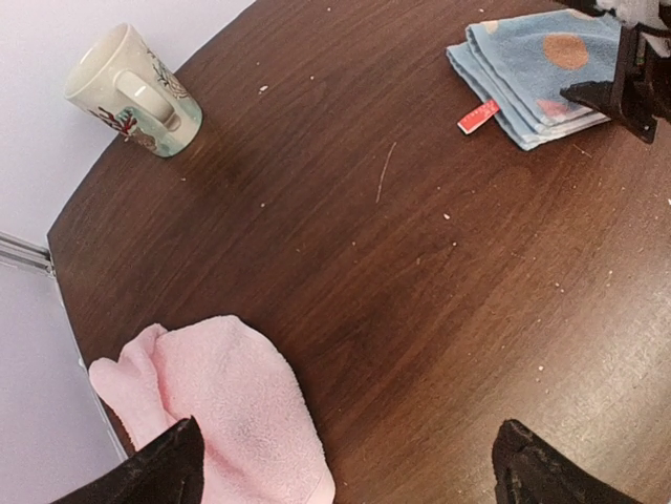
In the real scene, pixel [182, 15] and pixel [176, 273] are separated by 34.3 centimeters, point to point.
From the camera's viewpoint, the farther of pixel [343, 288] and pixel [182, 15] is pixel [182, 15].
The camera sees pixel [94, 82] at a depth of 22.0 centimeters.
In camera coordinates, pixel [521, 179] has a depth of 24.0 centimeters.
